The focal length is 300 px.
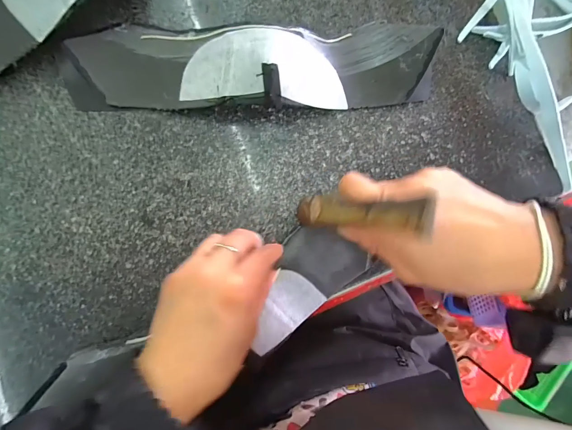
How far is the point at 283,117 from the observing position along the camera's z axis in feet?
0.920

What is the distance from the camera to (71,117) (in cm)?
25.6

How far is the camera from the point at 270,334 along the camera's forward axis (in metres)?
0.246

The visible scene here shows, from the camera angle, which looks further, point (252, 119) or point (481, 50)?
point (481, 50)

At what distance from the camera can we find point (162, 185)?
262 millimetres

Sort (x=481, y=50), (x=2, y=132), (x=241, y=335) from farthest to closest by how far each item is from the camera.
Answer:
(x=481, y=50) > (x=2, y=132) > (x=241, y=335)

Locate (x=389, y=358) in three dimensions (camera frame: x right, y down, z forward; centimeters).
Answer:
(11.1, 15.5, 32.6)

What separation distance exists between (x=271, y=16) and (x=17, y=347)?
355 mm

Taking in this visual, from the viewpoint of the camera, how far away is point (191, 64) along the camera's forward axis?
260 millimetres

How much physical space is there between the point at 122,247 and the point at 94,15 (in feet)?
0.677

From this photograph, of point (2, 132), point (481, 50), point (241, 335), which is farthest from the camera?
point (481, 50)

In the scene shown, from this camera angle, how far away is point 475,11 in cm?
31.4

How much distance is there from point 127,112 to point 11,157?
0.318ft

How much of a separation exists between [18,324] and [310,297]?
236 millimetres

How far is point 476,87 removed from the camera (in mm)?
309

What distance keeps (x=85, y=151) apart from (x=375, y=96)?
0.860ft

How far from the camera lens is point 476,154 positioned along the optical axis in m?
0.303

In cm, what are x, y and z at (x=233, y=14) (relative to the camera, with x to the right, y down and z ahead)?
(-4.8, -18.5, 27.9)

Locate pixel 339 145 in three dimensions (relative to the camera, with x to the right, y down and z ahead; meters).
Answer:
(0.051, -0.065, 0.285)

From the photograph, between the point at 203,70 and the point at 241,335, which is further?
the point at 203,70

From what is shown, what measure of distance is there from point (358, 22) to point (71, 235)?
326 millimetres

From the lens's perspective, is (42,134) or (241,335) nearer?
(241,335)

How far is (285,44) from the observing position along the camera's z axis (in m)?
0.255
